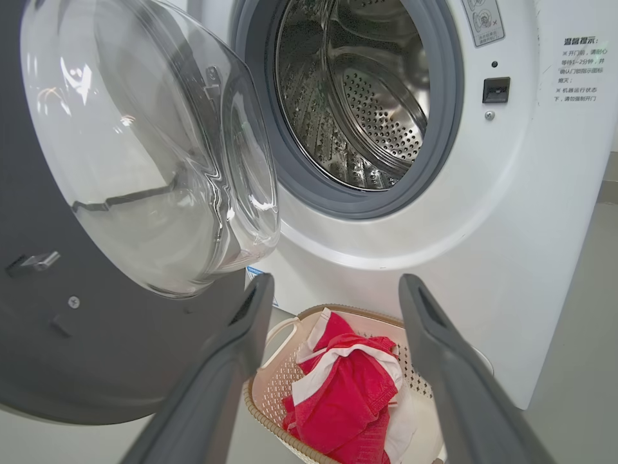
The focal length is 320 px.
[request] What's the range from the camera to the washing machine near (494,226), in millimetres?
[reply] The distance between the lens and the washing machine near (494,226) is 333 millimetres.
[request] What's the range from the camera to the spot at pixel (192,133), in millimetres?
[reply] The distance between the lens and the spot at pixel (192,133) is 273 millimetres.
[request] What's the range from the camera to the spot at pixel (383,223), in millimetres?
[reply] The distance between the lens and the spot at pixel (383,223) is 450 millimetres.
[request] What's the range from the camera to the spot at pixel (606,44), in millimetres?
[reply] The distance between the lens and the spot at pixel (606,44) is 219 millimetres.
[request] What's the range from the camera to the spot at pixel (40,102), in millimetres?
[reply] The distance between the lens and the spot at pixel (40,102) is 183 millimetres.
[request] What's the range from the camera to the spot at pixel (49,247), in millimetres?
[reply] The distance between the lens and the spot at pixel (49,247) is 182 millimetres.
